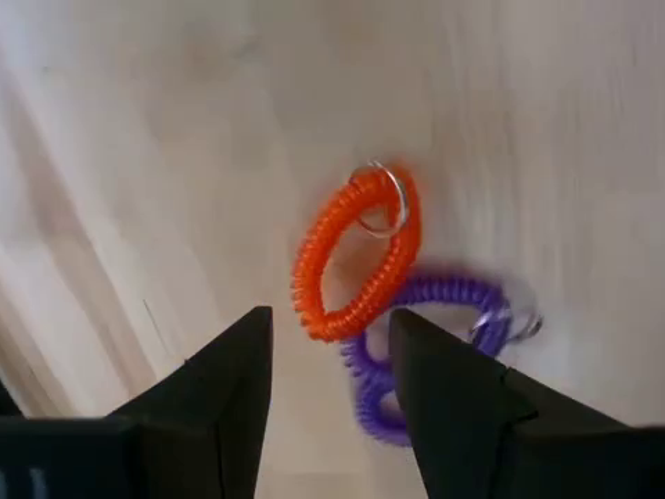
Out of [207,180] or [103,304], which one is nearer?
[207,180]

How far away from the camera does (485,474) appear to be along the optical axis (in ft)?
0.217

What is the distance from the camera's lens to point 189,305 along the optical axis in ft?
0.611

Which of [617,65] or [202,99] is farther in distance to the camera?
[202,99]

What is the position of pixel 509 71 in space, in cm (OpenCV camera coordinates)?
(5.0, -5.1, 13.2)

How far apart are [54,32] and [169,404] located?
150 millimetres

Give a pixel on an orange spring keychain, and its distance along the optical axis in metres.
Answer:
(353, 257), 0.162 metres

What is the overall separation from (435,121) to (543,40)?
0.114ft

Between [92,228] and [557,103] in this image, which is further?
[92,228]

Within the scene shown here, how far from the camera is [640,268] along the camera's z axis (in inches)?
5.89

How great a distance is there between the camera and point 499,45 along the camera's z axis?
0.426 ft

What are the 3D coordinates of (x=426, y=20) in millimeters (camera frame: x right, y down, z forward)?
(26, -65, 130)

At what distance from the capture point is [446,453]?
78 mm

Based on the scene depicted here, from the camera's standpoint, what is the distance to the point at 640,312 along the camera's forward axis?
156mm

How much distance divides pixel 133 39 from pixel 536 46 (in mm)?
124

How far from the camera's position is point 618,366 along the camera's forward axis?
6.51 inches

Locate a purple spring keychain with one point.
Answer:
(450, 290)

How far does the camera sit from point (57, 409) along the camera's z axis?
232 millimetres

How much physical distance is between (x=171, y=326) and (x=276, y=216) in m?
0.075
